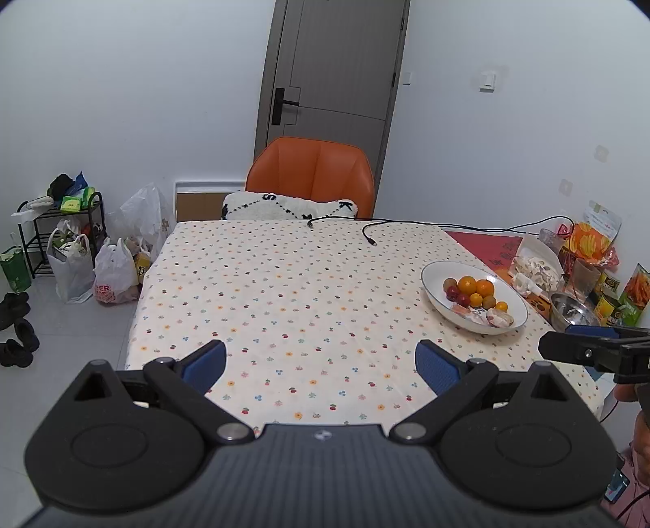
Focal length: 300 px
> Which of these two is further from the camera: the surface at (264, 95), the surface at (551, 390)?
surface at (264, 95)
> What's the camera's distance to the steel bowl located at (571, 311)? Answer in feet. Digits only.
1.6
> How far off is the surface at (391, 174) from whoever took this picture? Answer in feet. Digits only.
6.3
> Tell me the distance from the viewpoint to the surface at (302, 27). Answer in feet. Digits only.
4.5
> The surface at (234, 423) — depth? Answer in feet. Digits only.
0.2
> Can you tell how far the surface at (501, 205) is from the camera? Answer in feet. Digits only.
3.7
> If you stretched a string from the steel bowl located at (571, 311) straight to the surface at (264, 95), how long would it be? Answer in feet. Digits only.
5.9
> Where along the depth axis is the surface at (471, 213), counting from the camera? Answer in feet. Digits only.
4.2
